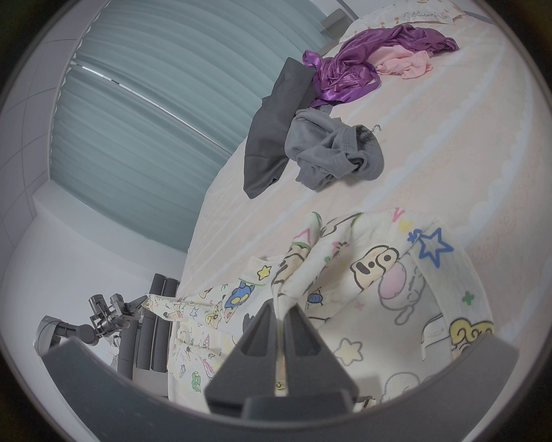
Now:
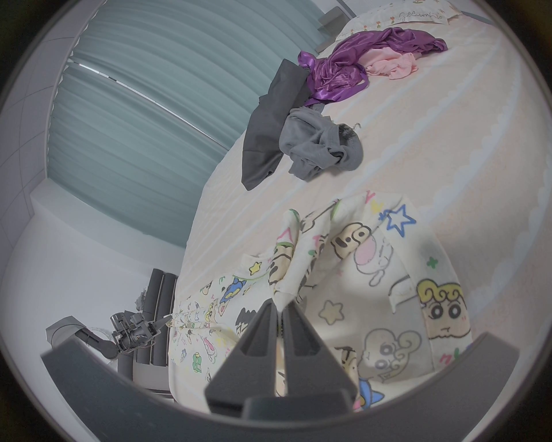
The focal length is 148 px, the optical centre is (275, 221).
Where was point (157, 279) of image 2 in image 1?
[159, 284]
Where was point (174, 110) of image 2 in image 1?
[177, 114]
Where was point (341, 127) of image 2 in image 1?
[358, 129]
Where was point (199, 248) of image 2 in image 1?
[200, 257]
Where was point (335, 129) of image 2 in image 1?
[352, 131]
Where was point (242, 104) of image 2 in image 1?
[245, 109]
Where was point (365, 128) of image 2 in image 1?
[384, 131]
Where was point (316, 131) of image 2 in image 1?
[327, 134]
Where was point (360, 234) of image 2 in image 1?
[386, 258]
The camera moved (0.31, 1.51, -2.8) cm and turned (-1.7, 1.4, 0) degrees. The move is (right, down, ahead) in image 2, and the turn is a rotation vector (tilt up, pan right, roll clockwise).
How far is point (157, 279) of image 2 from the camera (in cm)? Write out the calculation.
In image 1: (159, 284)
Lens distortion: too large to triangulate
Estimated depth ≈ 154.4 cm
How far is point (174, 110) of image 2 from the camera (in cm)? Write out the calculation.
In image 1: (177, 114)
Lens distortion: too large to triangulate
Estimated depth ≈ 96.4 cm
